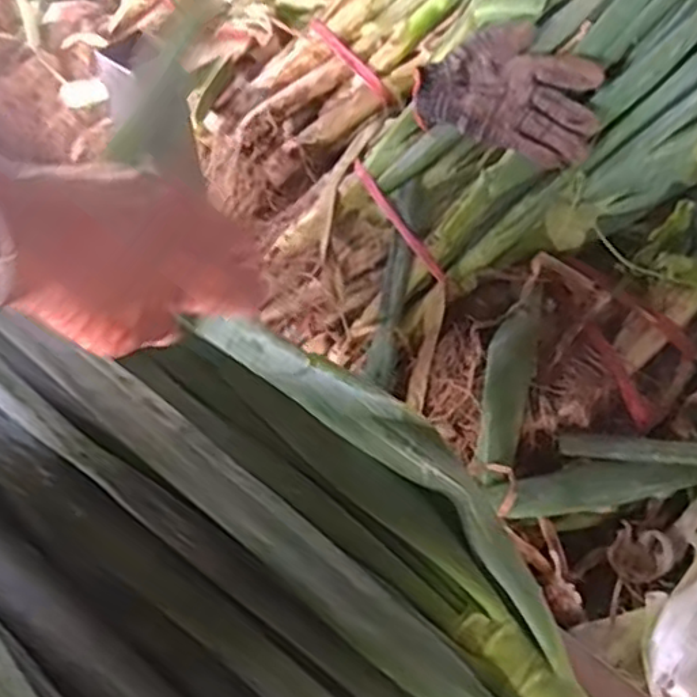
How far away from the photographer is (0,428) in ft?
1.34

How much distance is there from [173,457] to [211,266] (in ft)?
0.36

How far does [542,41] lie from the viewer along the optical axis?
732 mm

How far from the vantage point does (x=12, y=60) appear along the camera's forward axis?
3.464 ft

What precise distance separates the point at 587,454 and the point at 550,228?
0.21 m

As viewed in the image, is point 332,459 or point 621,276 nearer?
point 332,459

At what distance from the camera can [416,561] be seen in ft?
1.35

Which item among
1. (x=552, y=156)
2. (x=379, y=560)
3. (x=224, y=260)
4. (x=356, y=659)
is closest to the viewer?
(x=224, y=260)

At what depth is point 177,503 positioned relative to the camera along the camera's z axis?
378mm

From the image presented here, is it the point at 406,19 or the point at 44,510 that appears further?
the point at 406,19

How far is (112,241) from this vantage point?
0.28 m

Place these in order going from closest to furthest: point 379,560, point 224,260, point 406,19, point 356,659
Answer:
point 224,260
point 356,659
point 379,560
point 406,19

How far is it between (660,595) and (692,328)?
272 millimetres

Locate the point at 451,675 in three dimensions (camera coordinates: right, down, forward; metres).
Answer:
(0.049, 0.155, 0.366)

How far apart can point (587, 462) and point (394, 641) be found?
387 millimetres

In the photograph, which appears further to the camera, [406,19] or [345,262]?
[406,19]

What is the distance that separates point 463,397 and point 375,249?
0.17 metres

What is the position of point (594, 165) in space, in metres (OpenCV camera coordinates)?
(0.227, -0.169, 0.719)

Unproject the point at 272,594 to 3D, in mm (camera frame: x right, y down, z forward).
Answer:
(-36, 115, 367)

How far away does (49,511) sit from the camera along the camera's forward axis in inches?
15.31

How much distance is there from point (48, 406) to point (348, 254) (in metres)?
0.41

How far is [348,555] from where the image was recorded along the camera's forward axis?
40.4 cm

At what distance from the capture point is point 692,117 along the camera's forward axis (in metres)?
0.71
